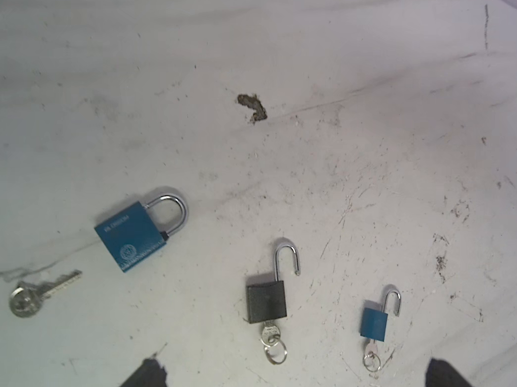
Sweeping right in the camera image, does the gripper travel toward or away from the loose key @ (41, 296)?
Away from.
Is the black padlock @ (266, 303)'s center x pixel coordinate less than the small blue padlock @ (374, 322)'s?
Yes.
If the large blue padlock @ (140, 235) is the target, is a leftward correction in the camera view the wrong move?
No.
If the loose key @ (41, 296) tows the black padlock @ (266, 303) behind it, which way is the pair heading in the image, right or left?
Left.
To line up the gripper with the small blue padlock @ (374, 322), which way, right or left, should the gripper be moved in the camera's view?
Right.
